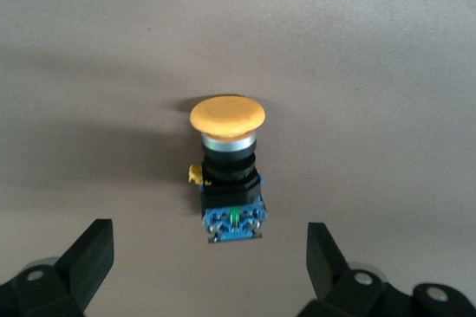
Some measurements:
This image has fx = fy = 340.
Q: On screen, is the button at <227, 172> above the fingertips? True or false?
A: True
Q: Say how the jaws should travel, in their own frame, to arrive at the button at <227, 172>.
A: 0.8 cm right, 3.1 cm up, 1.3 cm forward
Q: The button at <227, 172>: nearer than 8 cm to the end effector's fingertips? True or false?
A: True
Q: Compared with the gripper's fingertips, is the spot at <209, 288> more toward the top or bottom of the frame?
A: Bottom
